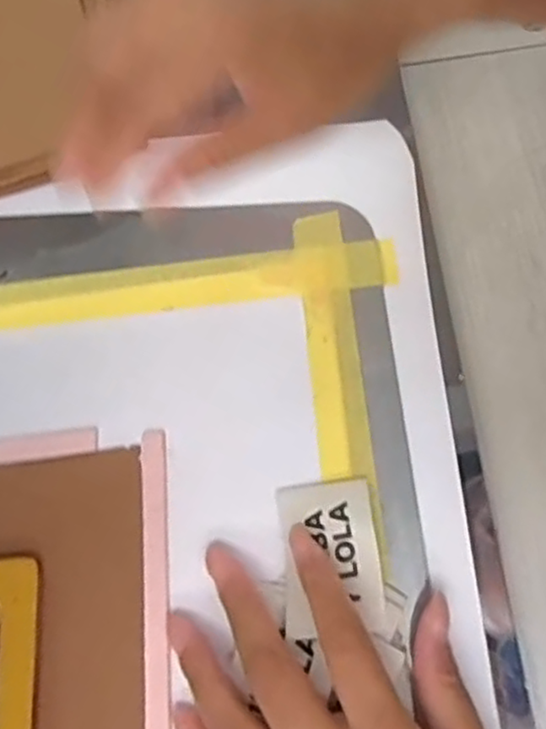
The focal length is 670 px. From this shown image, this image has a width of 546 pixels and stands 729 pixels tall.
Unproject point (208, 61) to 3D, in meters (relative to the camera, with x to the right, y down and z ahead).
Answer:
(-0.021, -0.099, 0.207)

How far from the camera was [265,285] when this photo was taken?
334 mm

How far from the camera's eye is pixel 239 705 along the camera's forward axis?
0.926 ft

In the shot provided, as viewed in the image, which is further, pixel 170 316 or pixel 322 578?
pixel 170 316

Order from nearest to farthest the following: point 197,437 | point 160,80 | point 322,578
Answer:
point 160,80
point 322,578
point 197,437

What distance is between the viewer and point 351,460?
0.31 metres

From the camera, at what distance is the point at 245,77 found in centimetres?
21.0

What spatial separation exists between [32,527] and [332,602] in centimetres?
13.6

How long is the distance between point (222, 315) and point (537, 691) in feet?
0.69

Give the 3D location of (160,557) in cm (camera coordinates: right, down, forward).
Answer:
(-4.6, 7.9, 31.7)

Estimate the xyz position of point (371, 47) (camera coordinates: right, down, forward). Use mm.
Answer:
(35, -114, 223)

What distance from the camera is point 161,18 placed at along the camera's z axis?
0.670ft

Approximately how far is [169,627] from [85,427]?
3.69 inches

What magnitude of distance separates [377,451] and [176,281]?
0.13 meters

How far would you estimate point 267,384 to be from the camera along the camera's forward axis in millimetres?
327

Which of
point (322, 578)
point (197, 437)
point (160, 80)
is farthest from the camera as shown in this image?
point (197, 437)

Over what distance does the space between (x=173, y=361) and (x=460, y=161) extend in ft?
0.61

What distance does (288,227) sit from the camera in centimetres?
34.0

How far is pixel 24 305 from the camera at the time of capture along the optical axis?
35.1 centimetres

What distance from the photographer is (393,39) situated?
0.744 ft

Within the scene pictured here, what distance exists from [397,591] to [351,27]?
225 millimetres

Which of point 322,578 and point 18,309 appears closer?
point 322,578
